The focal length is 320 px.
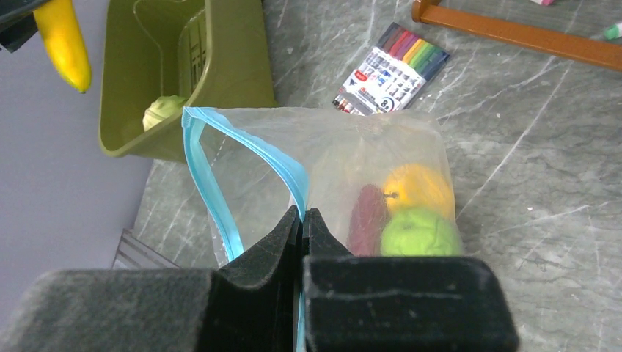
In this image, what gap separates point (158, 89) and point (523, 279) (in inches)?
26.52

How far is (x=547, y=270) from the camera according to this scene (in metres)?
0.308

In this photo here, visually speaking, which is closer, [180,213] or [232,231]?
[232,231]

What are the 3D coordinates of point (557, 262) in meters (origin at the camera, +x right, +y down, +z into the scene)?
(0.234, 0.085, 0.305)

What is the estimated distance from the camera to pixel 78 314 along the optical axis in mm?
32

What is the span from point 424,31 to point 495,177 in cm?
21.5

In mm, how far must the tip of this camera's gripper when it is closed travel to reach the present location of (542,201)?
292

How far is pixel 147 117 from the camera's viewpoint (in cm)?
54.2

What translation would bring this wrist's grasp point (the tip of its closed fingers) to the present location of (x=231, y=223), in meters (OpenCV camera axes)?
(-0.045, 0.010, 0.039)

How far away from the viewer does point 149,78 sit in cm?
62.7

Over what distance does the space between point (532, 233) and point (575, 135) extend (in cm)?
10.7

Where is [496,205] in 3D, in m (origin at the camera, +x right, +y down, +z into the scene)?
(0.194, 0.034, 0.342)

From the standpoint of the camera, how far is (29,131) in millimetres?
559

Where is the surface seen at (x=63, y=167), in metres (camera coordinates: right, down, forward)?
(-0.490, -0.013, 0.609)

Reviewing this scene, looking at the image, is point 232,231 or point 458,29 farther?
point 458,29

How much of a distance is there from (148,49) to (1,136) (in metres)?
0.290

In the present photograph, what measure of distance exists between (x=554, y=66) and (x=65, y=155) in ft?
2.597

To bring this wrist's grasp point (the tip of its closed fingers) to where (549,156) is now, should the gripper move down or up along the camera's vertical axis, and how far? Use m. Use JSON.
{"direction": "up", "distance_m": 0.037}

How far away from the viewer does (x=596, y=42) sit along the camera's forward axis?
30.5 cm

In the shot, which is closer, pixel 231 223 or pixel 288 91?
pixel 231 223

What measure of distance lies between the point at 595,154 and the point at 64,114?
2.643 feet

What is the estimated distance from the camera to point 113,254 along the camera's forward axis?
0.723m

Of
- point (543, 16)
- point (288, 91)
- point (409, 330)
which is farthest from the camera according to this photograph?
point (288, 91)

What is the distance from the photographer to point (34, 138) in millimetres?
567

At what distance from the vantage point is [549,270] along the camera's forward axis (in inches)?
12.08

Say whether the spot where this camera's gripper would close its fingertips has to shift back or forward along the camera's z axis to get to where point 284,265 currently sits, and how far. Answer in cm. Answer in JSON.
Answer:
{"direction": "back", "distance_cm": 6.7}

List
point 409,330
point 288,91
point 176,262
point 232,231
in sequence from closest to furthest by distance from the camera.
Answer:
point 409,330 < point 232,231 < point 288,91 < point 176,262
